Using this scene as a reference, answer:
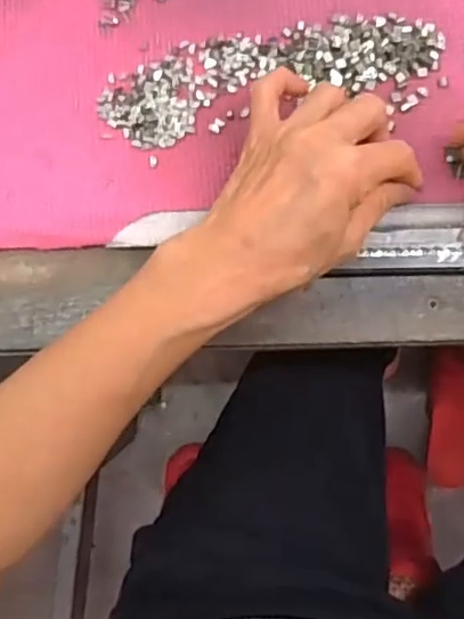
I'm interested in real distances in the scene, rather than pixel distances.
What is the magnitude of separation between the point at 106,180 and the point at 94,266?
5.1cm

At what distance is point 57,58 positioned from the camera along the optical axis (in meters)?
0.40

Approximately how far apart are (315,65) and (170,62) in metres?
0.09

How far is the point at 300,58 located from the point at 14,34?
0.584 feet

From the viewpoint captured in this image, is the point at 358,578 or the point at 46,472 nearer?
the point at 46,472

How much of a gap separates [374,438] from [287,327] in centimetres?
27.2

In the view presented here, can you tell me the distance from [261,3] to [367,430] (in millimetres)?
381

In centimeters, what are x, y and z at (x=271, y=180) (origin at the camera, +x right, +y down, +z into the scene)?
(1.9, -6.2, 30.7)

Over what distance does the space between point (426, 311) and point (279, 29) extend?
191mm

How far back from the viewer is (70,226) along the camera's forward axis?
38.8cm

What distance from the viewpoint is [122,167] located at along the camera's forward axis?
1.265 ft

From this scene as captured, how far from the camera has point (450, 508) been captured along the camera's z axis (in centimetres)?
101.9

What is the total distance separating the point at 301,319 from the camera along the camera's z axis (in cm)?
38.0

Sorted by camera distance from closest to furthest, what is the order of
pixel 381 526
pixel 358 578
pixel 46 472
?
pixel 46 472 → pixel 358 578 → pixel 381 526

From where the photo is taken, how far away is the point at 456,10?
375 mm

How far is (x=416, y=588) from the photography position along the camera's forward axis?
1.969ft

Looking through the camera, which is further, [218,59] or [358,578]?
[358,578]

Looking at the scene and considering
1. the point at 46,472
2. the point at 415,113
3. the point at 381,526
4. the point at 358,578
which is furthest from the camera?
the point at 381,526

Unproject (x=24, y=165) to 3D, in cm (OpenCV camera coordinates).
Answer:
(-12.2, -8.6, 39.0)

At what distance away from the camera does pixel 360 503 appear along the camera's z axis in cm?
57.0

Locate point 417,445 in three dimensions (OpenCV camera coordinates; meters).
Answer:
(0.291, 0.208, 1.038)

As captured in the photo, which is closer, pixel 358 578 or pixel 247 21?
pixel 247 21

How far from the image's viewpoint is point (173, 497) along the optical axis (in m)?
0.60
